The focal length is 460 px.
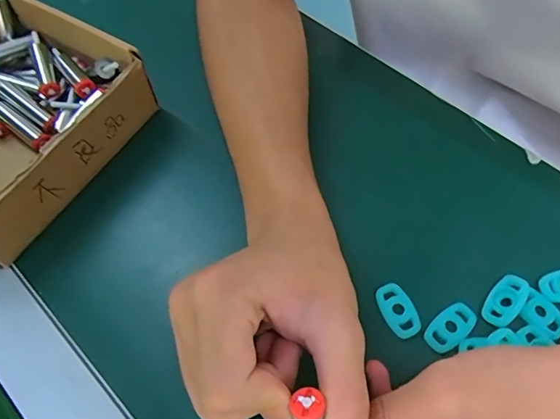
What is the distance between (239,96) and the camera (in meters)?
0.30

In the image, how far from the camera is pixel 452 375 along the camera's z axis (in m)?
0.19

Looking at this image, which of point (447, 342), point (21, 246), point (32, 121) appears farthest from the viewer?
point (32, 121)

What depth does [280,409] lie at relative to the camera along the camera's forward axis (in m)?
0.19

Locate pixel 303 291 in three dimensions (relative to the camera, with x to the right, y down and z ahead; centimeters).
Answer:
(1.1, 3.6, 20.6)

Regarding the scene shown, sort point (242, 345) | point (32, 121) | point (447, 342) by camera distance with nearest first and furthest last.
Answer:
point (242, 345)
point (447, 342)
point (32, 121)

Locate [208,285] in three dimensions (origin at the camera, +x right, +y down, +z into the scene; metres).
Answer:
(-0.029, 0.031, 0.189)

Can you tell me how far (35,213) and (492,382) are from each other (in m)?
0.28

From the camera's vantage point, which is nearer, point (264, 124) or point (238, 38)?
point (264, 124)

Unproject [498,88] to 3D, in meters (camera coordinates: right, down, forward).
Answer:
(0.175, -0.097, 0.367)

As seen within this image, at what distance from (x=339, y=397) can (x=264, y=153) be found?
0.14 meters

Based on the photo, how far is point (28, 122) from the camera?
0.35 meters

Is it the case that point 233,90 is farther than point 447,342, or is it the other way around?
point 233,90

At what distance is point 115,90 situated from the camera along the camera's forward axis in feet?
0.99

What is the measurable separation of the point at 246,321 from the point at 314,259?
0.182 feet

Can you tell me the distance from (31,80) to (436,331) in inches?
13.53

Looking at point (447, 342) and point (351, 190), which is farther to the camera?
point (351, 190)

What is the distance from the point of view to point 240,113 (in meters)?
0.29

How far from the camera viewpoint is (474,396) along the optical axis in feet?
0.60

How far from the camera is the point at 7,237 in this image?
11.24 inches

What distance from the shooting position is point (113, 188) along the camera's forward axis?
0.35 m

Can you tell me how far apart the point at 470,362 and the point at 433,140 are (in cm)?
19.8
